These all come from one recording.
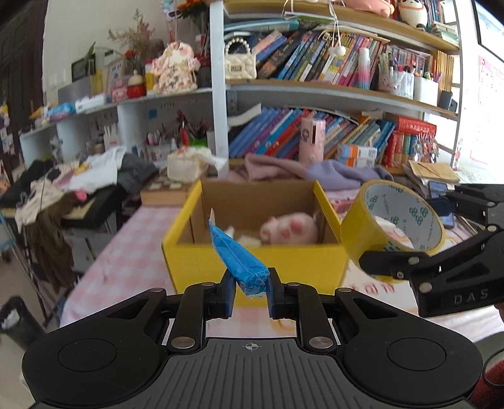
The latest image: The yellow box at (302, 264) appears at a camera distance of 28.3 centimeters.
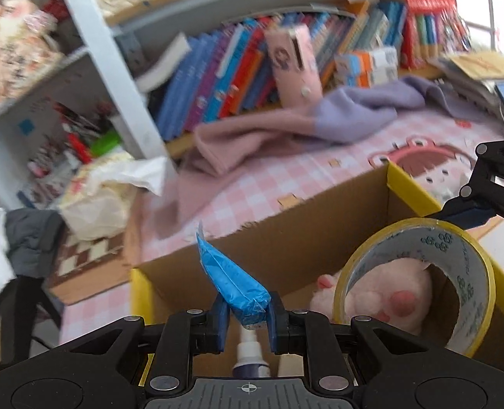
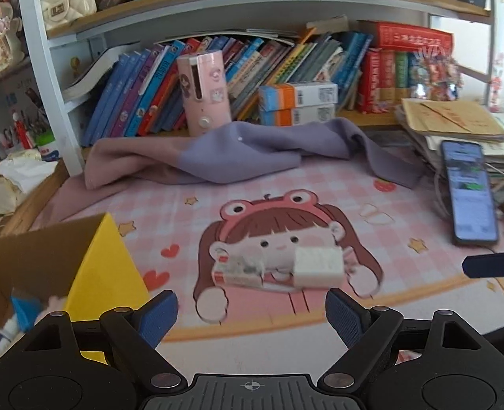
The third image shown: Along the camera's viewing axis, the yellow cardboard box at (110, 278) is 21.5 centimeters out.
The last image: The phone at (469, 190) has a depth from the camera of 32.5 centimeters.
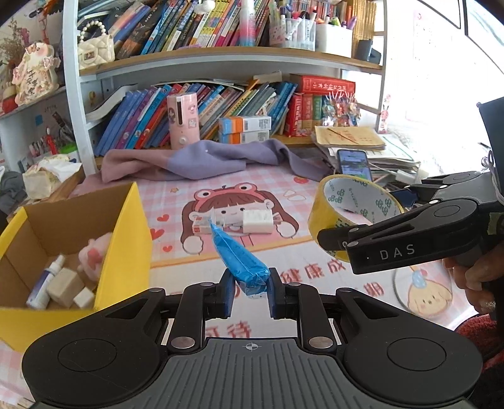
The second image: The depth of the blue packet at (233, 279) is 13.3 centimeters.
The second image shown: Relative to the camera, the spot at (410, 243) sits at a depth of 14.3 centimeters.
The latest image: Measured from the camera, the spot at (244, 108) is 65.3 centimeters away.
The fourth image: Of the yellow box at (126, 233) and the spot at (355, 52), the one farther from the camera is the spot at (355, 52).
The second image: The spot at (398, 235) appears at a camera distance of 13.7 centimeters.
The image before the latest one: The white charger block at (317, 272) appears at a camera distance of 28.0 centimeters.
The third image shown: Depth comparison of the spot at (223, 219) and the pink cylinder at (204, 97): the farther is the pink cylinder at (204, 97).
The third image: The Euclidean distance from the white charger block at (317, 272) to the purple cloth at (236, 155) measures 24.4 centimeters.
